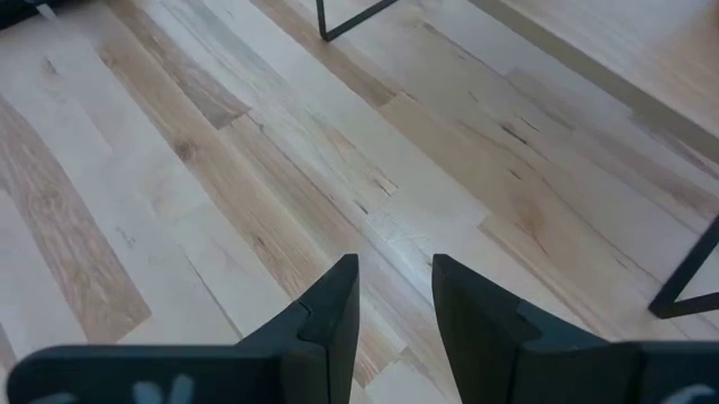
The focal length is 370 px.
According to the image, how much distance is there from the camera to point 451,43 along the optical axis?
40.2 cm

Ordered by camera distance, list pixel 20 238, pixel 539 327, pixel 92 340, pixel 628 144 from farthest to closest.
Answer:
pixel 628 144
pixel 20 238
pixel 92 340
pixel 539 327

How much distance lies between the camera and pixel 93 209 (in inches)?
12.52

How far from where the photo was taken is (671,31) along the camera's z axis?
0.658 feet

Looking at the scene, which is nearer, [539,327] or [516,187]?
[539,327]

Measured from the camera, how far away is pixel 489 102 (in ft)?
1.20

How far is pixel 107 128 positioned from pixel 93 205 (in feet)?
0.28

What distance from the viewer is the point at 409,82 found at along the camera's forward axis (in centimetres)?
37.9

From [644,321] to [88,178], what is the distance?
19.04 inches

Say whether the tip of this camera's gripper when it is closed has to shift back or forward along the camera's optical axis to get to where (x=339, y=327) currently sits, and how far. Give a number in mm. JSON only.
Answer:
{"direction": "back", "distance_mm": 42}

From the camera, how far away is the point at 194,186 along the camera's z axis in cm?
32.7

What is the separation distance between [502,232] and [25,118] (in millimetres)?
472

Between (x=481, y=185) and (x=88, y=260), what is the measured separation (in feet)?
1.12

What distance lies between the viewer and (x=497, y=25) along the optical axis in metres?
0.41

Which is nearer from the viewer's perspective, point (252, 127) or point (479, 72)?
point (252, 127)

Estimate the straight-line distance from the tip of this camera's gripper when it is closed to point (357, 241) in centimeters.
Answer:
19.6

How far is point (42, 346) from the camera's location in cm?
27.0

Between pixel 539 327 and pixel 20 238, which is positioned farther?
pixel 20 238

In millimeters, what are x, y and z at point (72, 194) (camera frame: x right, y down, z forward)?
(-260, -9, 324)

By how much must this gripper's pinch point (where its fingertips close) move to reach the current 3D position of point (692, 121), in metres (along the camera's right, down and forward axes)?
(0.151, -0.059, 0.066)

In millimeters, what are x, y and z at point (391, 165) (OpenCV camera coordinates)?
(28, -36, 336)

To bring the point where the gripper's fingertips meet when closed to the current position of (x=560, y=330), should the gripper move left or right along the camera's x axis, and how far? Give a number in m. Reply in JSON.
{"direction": "right", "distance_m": 0.023}

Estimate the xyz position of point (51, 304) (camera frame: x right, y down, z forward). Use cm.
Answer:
(-24.3, 7.9, 28.2)

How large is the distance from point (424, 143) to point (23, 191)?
0.37 m

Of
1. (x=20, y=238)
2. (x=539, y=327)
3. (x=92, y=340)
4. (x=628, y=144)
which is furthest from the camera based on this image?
(x=628, y=144)

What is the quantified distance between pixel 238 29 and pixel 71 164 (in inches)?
8.75

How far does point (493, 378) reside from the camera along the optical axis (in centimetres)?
6.7
